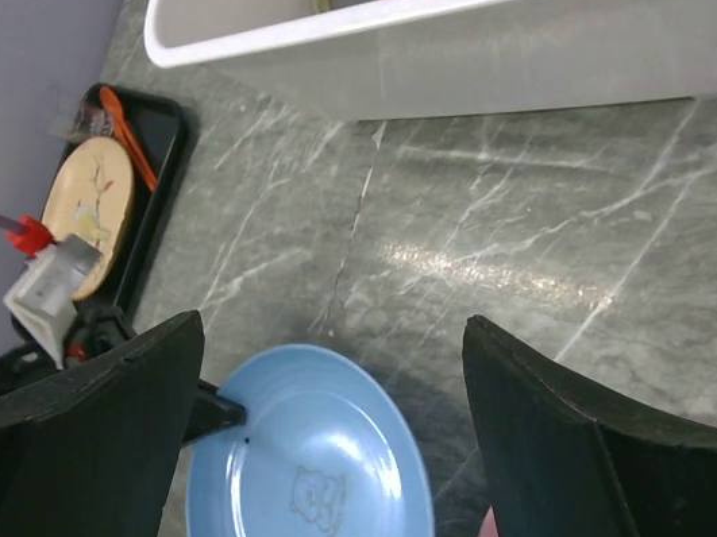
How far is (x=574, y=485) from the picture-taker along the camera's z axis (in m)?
0.075

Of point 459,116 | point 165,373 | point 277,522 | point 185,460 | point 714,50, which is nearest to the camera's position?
point 165,373

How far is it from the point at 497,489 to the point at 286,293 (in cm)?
35.0

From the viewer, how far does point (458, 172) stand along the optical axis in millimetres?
378

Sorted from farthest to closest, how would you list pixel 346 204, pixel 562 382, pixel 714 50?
pixel 346 204
pixel 714 50
pixel 562 382

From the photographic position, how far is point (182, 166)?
569 millimetres

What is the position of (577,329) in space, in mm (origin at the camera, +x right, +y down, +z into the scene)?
(129, 36, 315)

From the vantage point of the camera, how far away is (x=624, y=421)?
76mm

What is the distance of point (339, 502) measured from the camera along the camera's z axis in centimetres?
33.3

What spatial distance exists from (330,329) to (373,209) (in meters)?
0.100

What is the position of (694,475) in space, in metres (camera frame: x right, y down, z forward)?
(0.031, 0.019, 0.049)

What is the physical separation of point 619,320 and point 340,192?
23.0 centimetres

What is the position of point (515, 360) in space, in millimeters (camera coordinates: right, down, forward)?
(31, 18, 106)

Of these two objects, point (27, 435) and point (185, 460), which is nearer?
point (27, 435)

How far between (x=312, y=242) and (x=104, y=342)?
0.182m

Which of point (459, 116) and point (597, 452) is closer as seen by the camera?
point (597, 452)

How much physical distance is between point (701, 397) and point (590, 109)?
178 millimetres

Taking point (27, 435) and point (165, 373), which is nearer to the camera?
point (27, 435)

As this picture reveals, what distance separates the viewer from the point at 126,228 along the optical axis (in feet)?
1.886

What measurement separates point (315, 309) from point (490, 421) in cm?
31.9

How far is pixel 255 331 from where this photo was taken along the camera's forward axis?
46.6 centimetres

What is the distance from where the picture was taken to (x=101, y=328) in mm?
332

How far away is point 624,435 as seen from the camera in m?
0.067
